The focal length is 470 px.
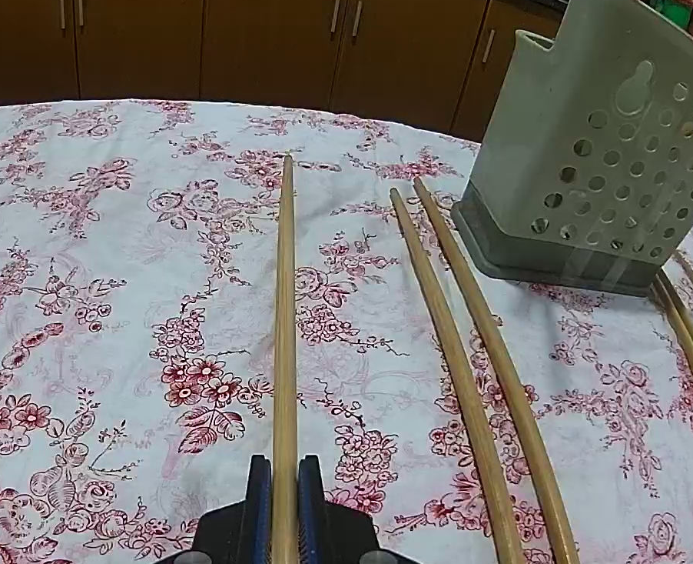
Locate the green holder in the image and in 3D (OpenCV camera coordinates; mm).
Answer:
(615, 177), at (120, -50, 184)

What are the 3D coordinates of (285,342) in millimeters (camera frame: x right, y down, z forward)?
(-20, 20, 155)

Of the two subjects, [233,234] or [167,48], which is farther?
[167,48]

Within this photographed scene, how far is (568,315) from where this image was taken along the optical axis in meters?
0.209

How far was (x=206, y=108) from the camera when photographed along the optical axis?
0.952 feet

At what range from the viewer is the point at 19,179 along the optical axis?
202 mm

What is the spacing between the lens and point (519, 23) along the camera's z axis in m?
1.159

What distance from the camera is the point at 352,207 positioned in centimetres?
23.0

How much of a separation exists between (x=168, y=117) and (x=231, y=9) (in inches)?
41.24

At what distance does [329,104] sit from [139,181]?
1192 mm

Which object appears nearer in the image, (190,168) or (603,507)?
(603,507)

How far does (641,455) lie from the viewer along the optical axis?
15.6cm

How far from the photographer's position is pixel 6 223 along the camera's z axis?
0.576 feet

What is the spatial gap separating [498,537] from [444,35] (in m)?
1.335

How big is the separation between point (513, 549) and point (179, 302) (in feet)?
0.453

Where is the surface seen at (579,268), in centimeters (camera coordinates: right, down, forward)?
(12.0, -1.0, 22.3)

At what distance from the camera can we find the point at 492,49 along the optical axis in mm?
1215

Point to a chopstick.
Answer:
[283,331]
